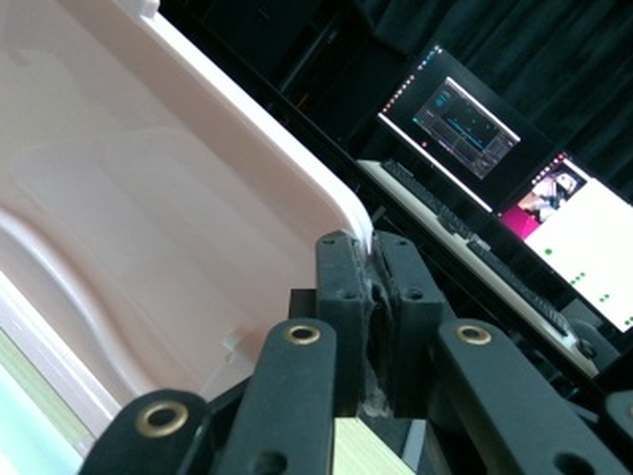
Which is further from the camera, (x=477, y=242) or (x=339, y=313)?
(x=477, y=242)

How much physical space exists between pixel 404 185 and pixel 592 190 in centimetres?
71.7

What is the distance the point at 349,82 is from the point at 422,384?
2.144 metres

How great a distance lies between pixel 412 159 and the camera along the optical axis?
1.869 meters

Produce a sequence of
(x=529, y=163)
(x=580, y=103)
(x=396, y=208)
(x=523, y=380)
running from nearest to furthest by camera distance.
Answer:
1. (x=523, y=380)
2. (x=396, y=208)
3. (x=529, y=163)
4. (x=580, y=103)

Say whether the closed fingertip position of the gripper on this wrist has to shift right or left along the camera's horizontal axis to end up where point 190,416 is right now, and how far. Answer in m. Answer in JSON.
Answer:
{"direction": "left", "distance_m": 0.027}

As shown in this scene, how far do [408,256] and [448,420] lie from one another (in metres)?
0.036

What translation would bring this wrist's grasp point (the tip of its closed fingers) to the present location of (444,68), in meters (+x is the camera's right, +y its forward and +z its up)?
(0.507, 1.617, 0.692)

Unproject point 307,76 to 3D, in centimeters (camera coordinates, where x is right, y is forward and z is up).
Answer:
(-4.3, 208.2, 78.2)

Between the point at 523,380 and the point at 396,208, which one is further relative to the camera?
the point at 396,208

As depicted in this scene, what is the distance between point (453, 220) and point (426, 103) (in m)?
0.498

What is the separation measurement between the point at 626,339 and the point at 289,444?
1947 mm

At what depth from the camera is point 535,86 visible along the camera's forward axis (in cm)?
201.1

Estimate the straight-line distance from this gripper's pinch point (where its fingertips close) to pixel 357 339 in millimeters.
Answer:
36

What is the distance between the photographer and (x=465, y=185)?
1800mm

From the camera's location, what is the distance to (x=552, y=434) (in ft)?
0.163

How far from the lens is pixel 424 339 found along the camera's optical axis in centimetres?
7.7

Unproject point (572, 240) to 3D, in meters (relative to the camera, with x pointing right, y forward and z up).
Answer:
(1.005, 1.667, -0.011)

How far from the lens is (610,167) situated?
1.997m

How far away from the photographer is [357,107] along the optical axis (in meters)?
2.073

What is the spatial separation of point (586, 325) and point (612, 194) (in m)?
0.527

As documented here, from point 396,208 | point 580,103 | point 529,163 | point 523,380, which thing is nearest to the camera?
point 523,380

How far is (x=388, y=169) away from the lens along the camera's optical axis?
169.9 cm

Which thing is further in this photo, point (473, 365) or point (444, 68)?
point (444, 68)

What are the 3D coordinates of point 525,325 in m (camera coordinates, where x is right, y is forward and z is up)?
(0.725, 1.479, -0.305)

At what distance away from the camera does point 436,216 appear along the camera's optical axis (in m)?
1.656

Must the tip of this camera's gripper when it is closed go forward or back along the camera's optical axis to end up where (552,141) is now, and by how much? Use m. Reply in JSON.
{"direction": "forward", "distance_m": 1.558}
